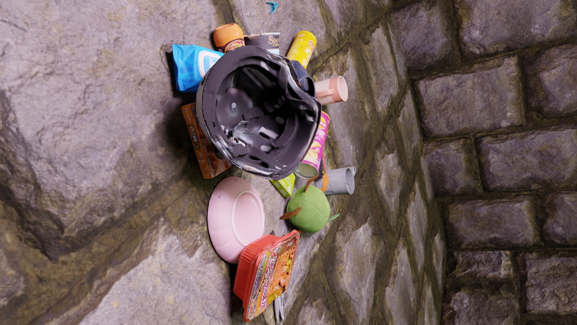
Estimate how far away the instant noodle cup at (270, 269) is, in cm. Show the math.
Edge pixels: (270, 234), (249, 321)
Real size across the view ~ 19.4 cm
Apparent size = sqrt((270 - 249)**2 + (321 - 234)**2) = 89 px
Focal length ~ 410 px
Depth = focal length * real size / apparent size = 410 * 19.4 / 89 = 89.4 cm
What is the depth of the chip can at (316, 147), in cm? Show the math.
Edge pixels: (328, 115), (301, 177)
Real size across the view ~ 19.4 cm
Apparent size = sqrt((328 - 301)**2 + (177 - 115)**2) = 68 px
Depth = focal length * real size / apparent size = 410 * 19.4 / 68 = 117.0 cm
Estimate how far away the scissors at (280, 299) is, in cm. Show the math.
Edge pixels: (274, 230), (277, 324)
Real size across the view ~ 23.8 cm
Apparent size = sqrt((277 - 274)**2 + (324 - 230)**2) = 94 px
Depth = focal length * real size / apparent size = 410 * 23.8 / 94 = 103.8 cm
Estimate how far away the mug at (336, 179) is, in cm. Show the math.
Edge pixels: (315, 182), (354, 182)
Real size across the view ~ 12.9 cm
Apparent size = 354 - 315 = 39 px
Depth = focal length * real size / apparent size = 410 * 12.9 / 39 = 135.6 cm
